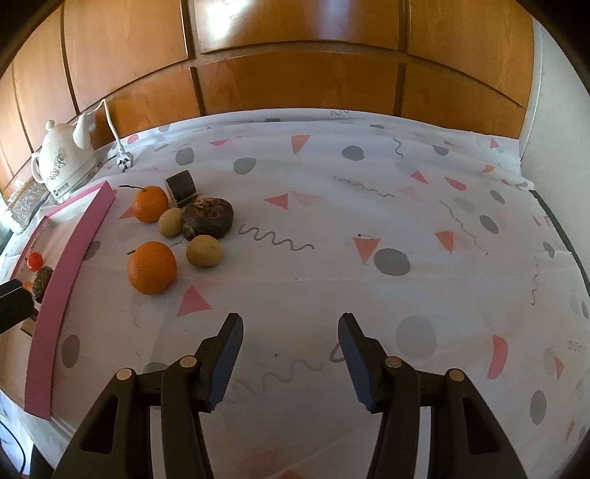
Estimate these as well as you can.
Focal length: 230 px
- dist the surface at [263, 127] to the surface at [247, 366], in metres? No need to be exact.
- Best guess: 0.35 metres.
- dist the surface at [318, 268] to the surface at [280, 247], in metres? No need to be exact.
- Best guess: 0.04 metres.
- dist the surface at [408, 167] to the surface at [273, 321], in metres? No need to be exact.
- Best guess: 0.25 metres.
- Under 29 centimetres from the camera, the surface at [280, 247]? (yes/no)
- yes
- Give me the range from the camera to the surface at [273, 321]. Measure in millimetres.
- 137 millimetres.
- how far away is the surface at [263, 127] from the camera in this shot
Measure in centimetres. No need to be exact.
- It's 34 centimetres away.
